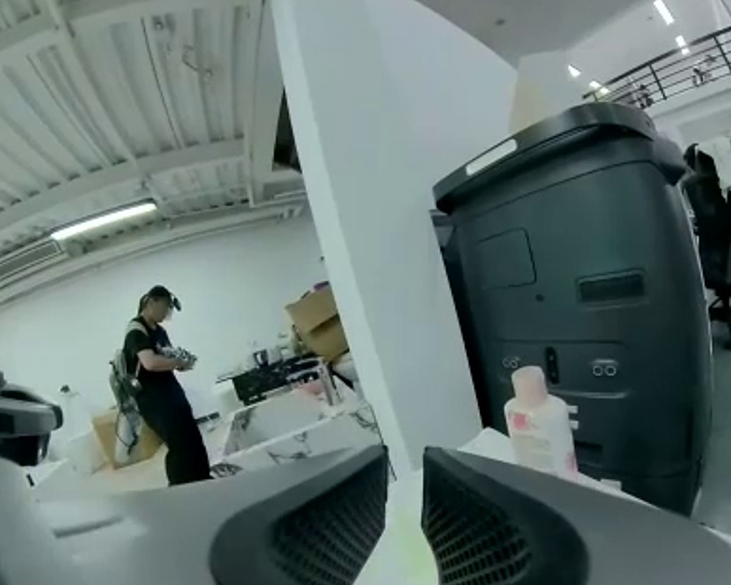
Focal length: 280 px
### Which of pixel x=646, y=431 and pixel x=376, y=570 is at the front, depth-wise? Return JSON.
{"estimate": "pixel x=376, y=570"}

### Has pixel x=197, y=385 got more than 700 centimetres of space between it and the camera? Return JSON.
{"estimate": false}

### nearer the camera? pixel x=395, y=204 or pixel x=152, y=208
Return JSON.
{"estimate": "pixel x=395, y=204"}

